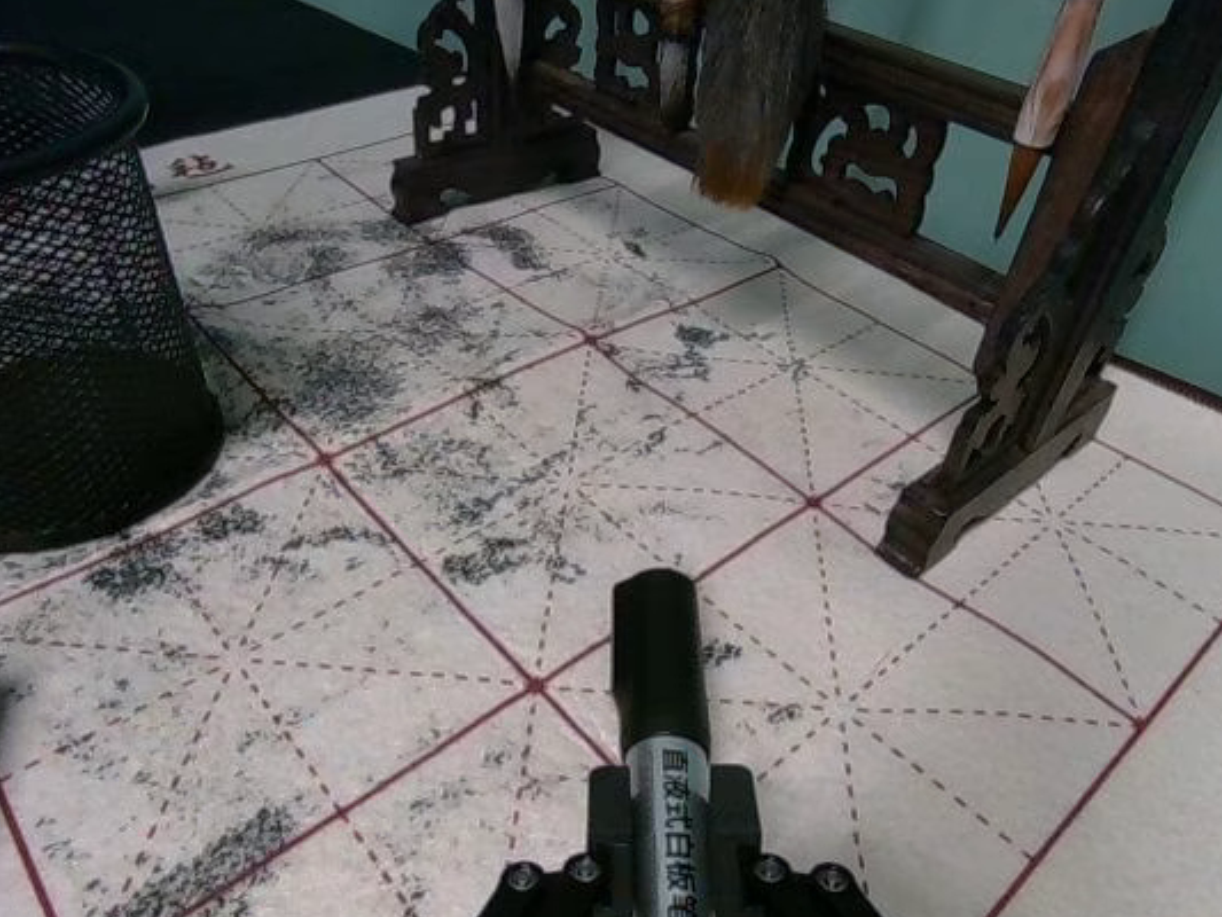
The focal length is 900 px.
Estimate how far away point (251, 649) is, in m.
0.21
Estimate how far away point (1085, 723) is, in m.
0.21
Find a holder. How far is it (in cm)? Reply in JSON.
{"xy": [37, 303], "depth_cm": 19.6}
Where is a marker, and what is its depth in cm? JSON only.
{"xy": [656, 714], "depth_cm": 16.9}
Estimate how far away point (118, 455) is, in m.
0.23
